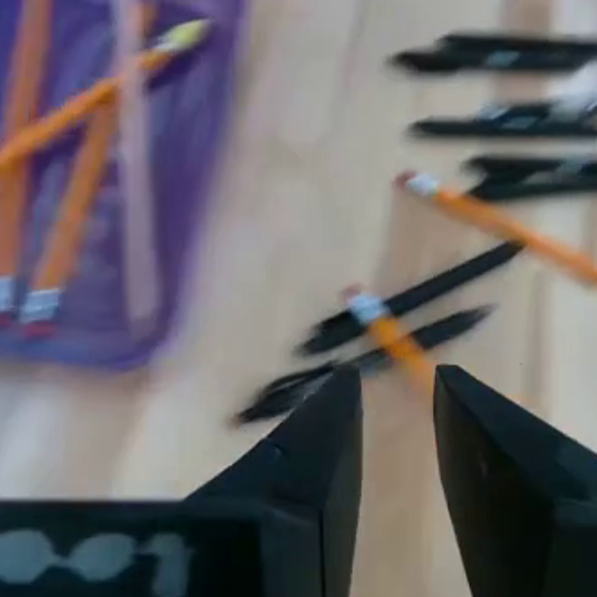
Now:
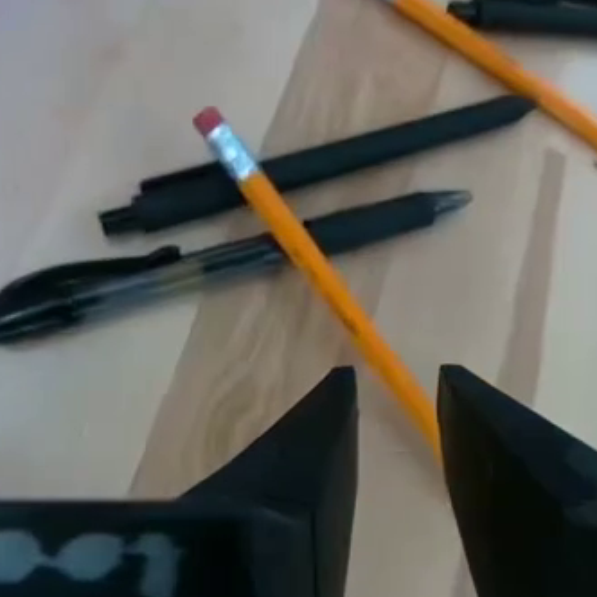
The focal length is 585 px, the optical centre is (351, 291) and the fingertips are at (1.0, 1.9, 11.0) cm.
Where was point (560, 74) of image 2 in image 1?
[537, 221]
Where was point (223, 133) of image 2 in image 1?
[360, 295]
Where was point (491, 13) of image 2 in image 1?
[492, 190]
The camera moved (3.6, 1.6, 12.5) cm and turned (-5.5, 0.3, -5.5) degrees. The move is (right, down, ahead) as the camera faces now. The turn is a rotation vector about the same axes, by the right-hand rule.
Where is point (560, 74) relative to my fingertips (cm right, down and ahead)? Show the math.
In image 1: (537, 221)
Lens distortion: small
Corrected for the turn = (537, 221) rotated by (5.5, -0.3, 5.5) degrees = (545, 182)
Parallax in y = 182 − 74 = 108 px
Pixels from centre = 182 − 291 = -109 px
Depth = (focal length × move down − pixels from centre × move ahead) / parallax = (585 × 1.6 − (-109) × 12.5) / 108 = (936 − (-1362.5)) / 108 = 2298.5 / 108 = 21.3 cm
Right of the camera = (x − centre x) × depth / focal length = (560 − 351) × 21.3 / 585 = 7.6 cm
Down from the camera = (y − centre y) × depth / focal length = (74 − 291) × 21.3 / 585 = -7.9 cm
From the fingertips = (right, down, depth) − fingertips = (7.6, -7.9, 21.3) − (1.0, 1.9, 11.0) = (6.6, -9.8, 10.3) cm
Would the fingertips close on that exact spot? no
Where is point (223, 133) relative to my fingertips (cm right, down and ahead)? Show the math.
In image 1: (360, 295)
Lens distortion: small
Corrected for the turn = (360, 295) rotated by (5.5, -0.3, 5.5) degrees = (359, 239)
Parallax in x = 359 − 223 = 136 px
Pixels from centre = 359 − 351 = 8 px
Depth = (focal length × move right − pixels from centre × move ahead) / parallax = (585 × 3.6 − 8 × 12.5) / 136 = (2106 − 100) / 136 = 2006 / 136 = 14.8 cm
Right of the camera = (x − centre x) × depth / focal length = (223 − 351) × 14.8 / 585 = -3.2 cm
Down from the camera = (y − centre y) × depth / focal length = (133 − 291) × 14.8 / 585 = -4.0 cm
From the fingertips = (right, down, depth) − fingertips = (-3.2, -4.0, 14.8) − (1.0, 1.9, 11.0) = (-4.2, -5.9, 3.8) cm
Would the fingertips close on that exact spot? no
